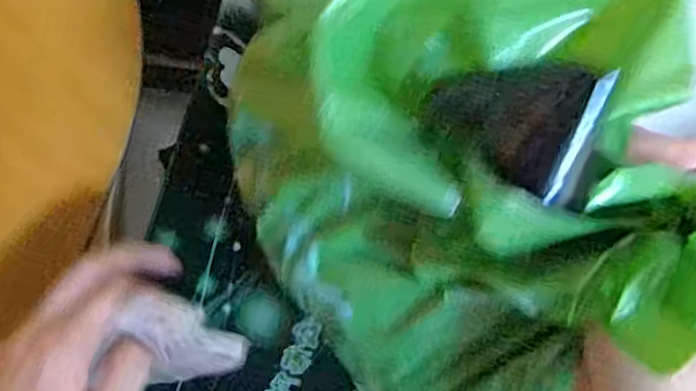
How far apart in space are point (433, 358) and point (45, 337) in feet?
0.558

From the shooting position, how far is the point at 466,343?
27.2cm

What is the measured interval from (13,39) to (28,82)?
1.00 inches

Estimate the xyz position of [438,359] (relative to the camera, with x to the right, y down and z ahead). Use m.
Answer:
(0.037, 0.068, 0.283)

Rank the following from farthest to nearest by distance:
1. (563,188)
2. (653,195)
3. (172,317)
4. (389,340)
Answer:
(172,317), (389,340), (653,195), (563,188)

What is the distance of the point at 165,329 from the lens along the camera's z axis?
315mm

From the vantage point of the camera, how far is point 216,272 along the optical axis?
0.460m

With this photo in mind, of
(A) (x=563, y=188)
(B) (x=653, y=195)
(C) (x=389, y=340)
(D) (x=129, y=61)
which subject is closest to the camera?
(A) (x=563, y=188)

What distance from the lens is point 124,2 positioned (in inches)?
16.20

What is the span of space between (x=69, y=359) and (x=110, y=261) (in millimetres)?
58

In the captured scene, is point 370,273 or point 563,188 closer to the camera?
point 563,188

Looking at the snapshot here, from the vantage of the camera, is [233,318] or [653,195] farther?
[233,318]

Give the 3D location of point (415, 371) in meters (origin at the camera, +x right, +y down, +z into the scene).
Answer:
(0.028, 0.075, 0.290)

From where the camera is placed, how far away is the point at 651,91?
0.191m

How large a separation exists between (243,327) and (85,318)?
0.176 meters

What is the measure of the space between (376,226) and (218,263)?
0.219 metres

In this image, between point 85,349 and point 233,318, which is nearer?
point 85,349

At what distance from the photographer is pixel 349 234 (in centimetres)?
28.0

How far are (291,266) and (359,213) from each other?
0.154 ft

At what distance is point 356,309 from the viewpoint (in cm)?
28.7

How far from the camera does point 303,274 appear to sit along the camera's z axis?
0.979ft

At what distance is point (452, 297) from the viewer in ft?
0.865

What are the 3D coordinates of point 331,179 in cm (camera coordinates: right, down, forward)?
(-0.7, -0.7, 28.3)
